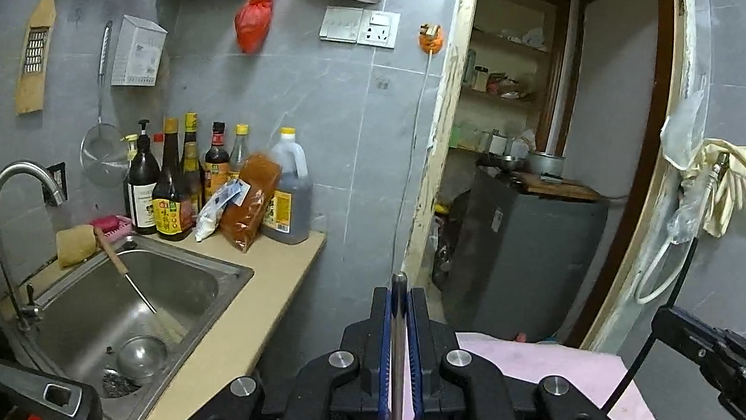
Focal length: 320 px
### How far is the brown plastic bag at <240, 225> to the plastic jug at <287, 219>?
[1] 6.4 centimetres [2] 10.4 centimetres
2

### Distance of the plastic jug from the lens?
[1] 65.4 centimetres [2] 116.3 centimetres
1

